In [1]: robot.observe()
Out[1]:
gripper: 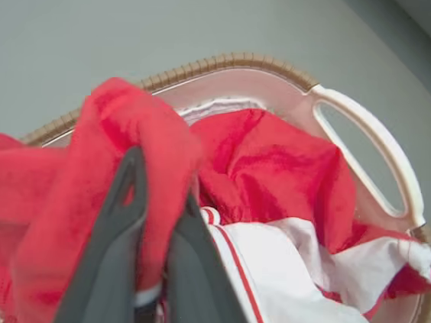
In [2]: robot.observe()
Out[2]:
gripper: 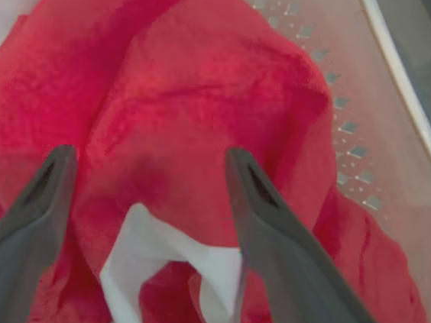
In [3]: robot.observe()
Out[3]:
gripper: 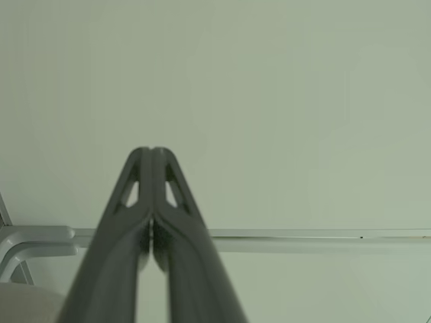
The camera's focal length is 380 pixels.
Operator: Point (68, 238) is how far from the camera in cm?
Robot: 89.0
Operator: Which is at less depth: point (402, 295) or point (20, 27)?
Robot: point (20, 27)
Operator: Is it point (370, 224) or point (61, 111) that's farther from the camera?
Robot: point (370, 224)
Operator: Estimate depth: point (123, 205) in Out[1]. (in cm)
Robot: 8.2
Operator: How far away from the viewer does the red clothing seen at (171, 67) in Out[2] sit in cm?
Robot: 12.9
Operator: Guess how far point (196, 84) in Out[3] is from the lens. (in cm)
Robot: 67.8
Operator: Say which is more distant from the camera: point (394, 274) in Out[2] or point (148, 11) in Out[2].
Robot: point (394, 274) in Out[2]
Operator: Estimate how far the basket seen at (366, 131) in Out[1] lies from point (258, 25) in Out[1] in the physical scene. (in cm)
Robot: 27.6
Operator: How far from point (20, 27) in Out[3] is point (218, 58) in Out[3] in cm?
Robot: 34.7
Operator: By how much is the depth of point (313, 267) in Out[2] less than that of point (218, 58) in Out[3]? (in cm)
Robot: 57.2
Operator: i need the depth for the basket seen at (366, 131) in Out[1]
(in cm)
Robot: 27.0
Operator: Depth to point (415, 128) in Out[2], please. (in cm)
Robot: 16.6
